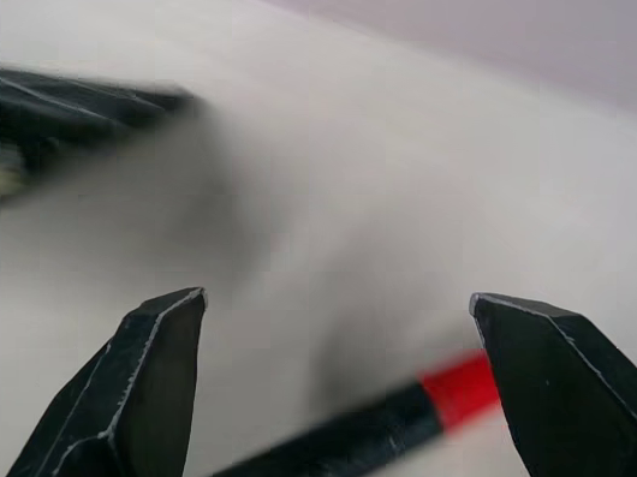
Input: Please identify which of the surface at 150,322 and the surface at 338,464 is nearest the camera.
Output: The surface at 150,322.
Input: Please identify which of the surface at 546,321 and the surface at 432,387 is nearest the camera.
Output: The surface at 546,321.
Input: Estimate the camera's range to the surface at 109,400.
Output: Roughly 5.9 centimetres.
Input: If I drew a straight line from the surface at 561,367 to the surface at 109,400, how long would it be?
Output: Roughly 6.5 centimetres.
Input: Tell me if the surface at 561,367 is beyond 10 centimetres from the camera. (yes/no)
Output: No.
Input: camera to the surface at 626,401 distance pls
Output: Roughly 6.1 centimetres.
